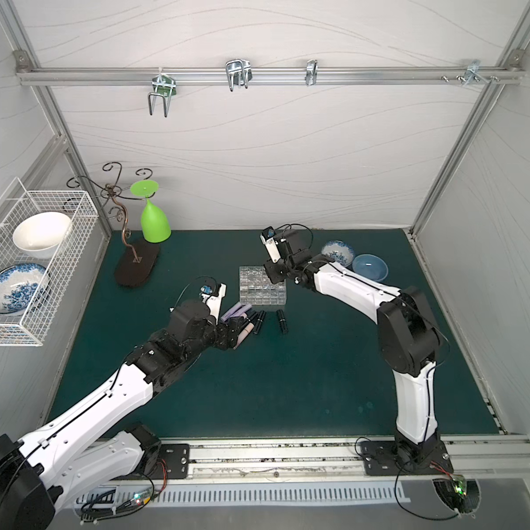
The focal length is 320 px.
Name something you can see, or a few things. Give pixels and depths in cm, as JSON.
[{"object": "dark metal cup stand", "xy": [134, 269], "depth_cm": 110.1}, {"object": "right black cable", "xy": [355, 444], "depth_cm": 74.4}, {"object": "aluminium base rail", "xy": [212, 463], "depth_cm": 75.7}, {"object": "green plastic goblet", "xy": [156, 228], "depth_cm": 94.4}]
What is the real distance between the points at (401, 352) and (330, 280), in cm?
19.3
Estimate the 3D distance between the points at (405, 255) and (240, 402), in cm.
77.9
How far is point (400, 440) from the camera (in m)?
0.68
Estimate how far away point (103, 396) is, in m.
0.48
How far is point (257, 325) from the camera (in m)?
0.96
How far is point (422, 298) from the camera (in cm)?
55.6
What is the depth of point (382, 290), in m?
0.58
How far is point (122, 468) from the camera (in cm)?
59.6
